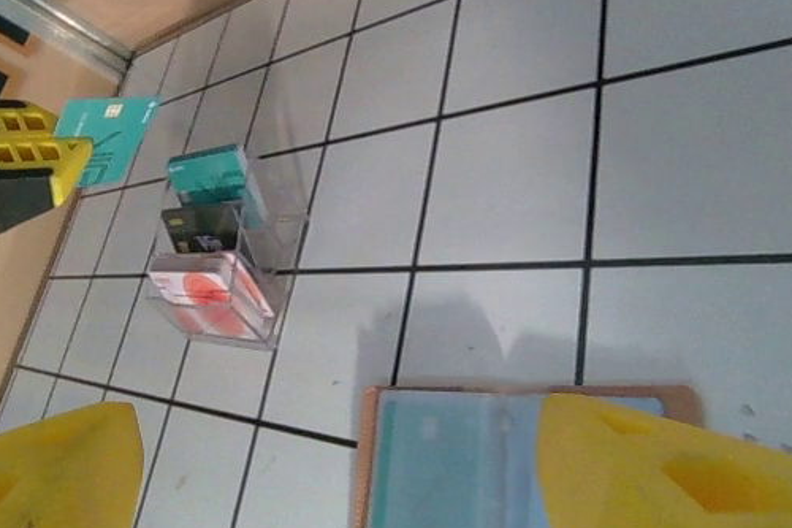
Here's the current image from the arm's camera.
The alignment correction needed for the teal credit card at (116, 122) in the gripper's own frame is 116 millimeters to the left and 42 millimeters down.
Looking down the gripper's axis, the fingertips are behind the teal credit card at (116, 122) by 259 millimeters.
